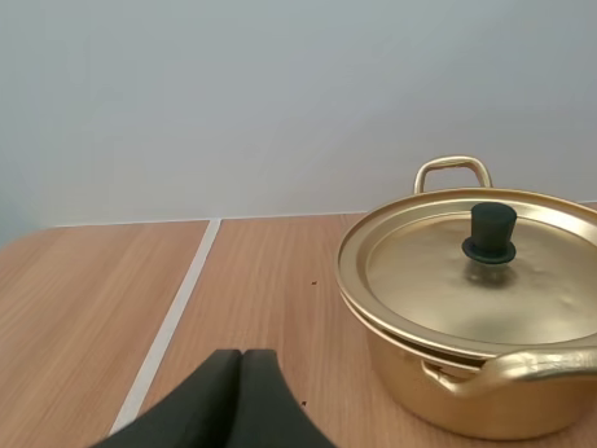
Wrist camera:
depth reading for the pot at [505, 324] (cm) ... 22.6
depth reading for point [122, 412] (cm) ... 29.5
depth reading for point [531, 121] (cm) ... 44.0
